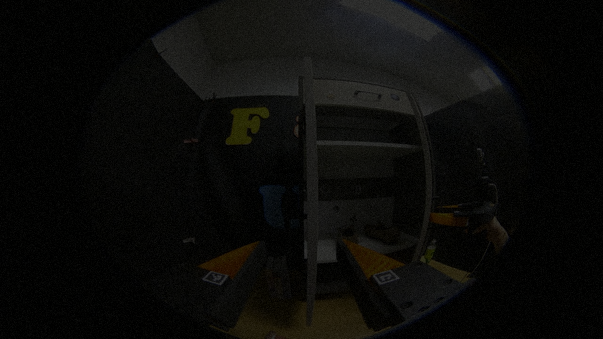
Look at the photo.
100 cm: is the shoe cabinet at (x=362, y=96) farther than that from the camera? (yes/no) No
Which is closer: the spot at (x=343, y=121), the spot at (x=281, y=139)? The spot at (x=343, y=121)
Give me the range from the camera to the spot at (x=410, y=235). 51.5 cm
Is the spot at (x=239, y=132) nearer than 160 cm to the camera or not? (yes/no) Yes
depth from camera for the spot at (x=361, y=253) 10.9 cm
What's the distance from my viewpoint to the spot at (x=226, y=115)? 91.5 cm
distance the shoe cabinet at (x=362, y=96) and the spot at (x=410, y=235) 73.8 cm
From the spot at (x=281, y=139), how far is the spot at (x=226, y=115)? 46.5 cm
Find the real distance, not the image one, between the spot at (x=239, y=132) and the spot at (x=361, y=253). 99.0 cm
